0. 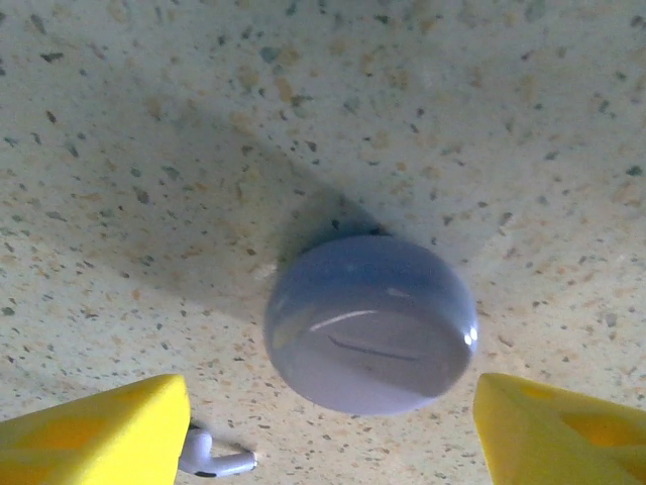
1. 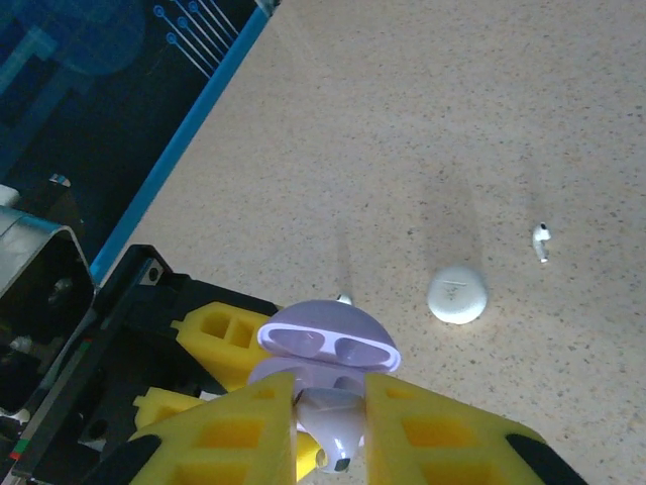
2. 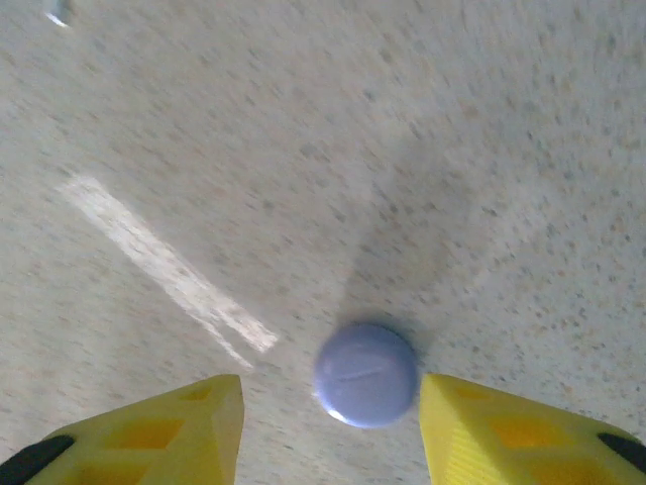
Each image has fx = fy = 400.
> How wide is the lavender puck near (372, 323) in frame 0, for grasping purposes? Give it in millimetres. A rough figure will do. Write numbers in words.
Forty-seven millimetres.
